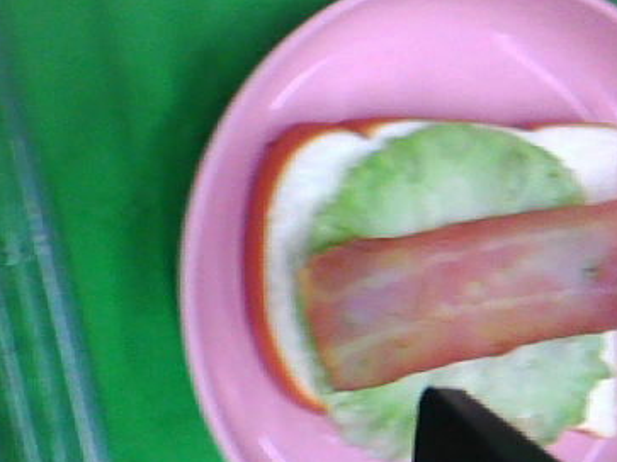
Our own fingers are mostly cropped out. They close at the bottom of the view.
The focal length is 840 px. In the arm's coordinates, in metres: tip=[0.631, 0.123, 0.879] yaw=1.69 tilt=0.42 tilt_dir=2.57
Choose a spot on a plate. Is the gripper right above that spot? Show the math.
Plate: pixel (480, 43)
Going straight down, the gripper lands at: (49, 311)
Error right in the image ≈ 0.143 m
Error up in the image ≈ 0.090 m
Image right, in the arm's axes = (cos(yaw), sin(yaw)) = (cos(1.69), sin(1.69)) = (-0.119, 0.993)
Image up, in the arm's axes = (-sin(yaw), cos(yaw)) = (-0.993, -0.119)
Move = error right * image right + error up * image up = 0.143 * (-0.119, 0.993) + 0.090 * (-0.993, -0.119) = (-0.106, 0.131) m
New position = tip + move = (0.631, 0.123) + (-0.106, 0.131) = (0.525, 0.254) m
Distance to move = sqrt((-0.106)^2 + 0.131^2) = 0.169 m
Lined up (within 0.02 m)? 0.169 >= 0.02, so no
